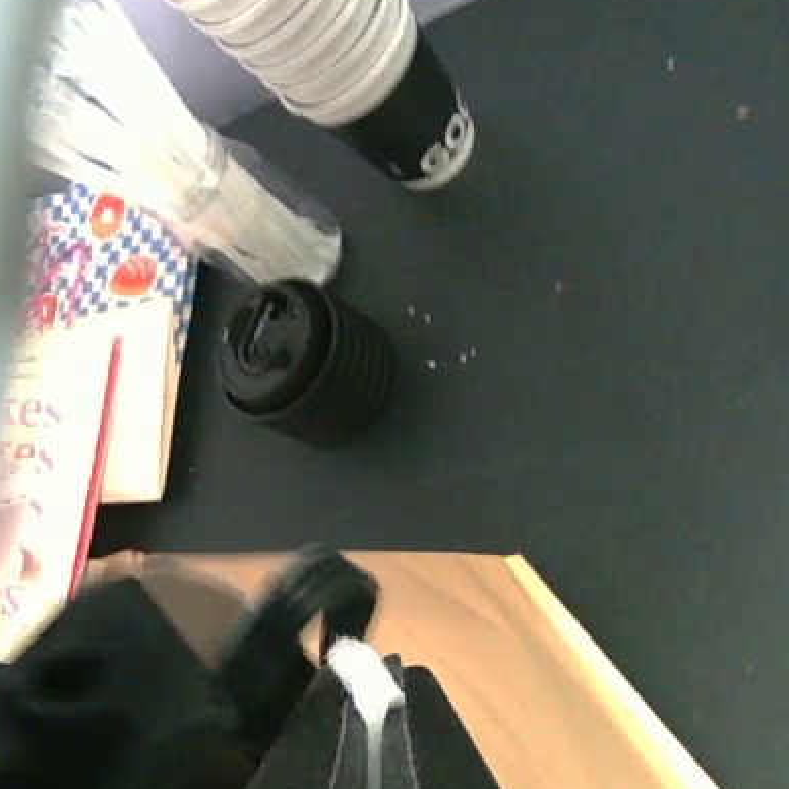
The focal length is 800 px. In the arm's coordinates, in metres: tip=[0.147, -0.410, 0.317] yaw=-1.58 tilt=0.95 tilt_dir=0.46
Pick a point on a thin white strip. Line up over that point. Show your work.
Thin white strip: pixel (365, 696)
Going straight down, the gripper lands at: (763, 727)
Offset right in the image ≈ 0.008 m, ignoring height (the point only appears left of the landing spot because of the viewpoint)
Offset up in the image ≈ 0.000 m
Image right, in the arm's axes = (cos(yaw), sin(yaw)) = (cos(-1.58), sin(-1.58)) = (-0.009, -1.000)
Image up, in the arm's axes = (-sin(yaw), cos(yaw)) = (1.000, -0.009)
Move = offset right · image right + offset up · image up = 0.008 · (-0.009, -1.000) + 0.000 · (1.000, -0.009) = (0.000, -0.008) m
Goal = tip + move = (0.147, -0.410) + (0.000, -0.008) = (0.147, -0.418) m
Distance to move = √(0.000² + (-0.008)²) = 0.008 m
Lined up before moving (within 0.02 m)? 0.008 < 0.02, so yes
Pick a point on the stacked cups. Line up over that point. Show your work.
Stacked cups: pixel (297, 21)
Going straight down, the gripper lands at: (763, 727)
Offset right in the image ≈ -0.135 m
Offset up in the image ≈ 0.319 m
Image right, in the arm's axes = (cos(yaw), sin(yaw)) = (cos(-1.58), sin(-1.58)) = (-0.009, -1.000)
Image up, in the arm's axes = (-sin(yaw), cos(yaw)) = (1.000, -0.009)
Move = offset right · image right + offset up · image up = -0.135 · (-0.009, -1.000) + 0.319 · (1.000, -0.009) = (0.320, 0.132) m
Goal = tip + move = (0.147, -0.410) + (0.320, 0.132) = (0.467, -0.278) m
Distance to move = √(0.320² + 0.132²) = 0.346 m
Lined up before moving (within 0.02 m)? 0.346 ≥ 0.02, so no
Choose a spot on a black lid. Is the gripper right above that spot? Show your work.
Black lid: pixel (304, 354)
Going straight down, the gripper lands at: (763, 727)
Offset right in the image ≈ -0.191 m
Offset up in the image ≈ 0.190 m
Image right, in the arm's axes = (cos(yaw), sin(yaw)) = (cos(-1.58), sin(-1.58)) = (-0.009, -1.000)
Image up, in the arm's axes = (-sin(yaw), cos(yaw)) = (1.000, -0.009)
Move = offset right · image right + offset up · image up = -0.191 · (-0.009, -1.000) + 0.190 · (1.000, -0.009) = (0.192, 0.189) m
Goal = tip + move = (0.147, -0.410) + (0.192, 0.189) = (0.339, -0.221) m
Distance to move = √(0.192² + 0.189²) = 0.269 m
Lined up (within 0.02 m)? 0.269 ≥ 0.02, so no
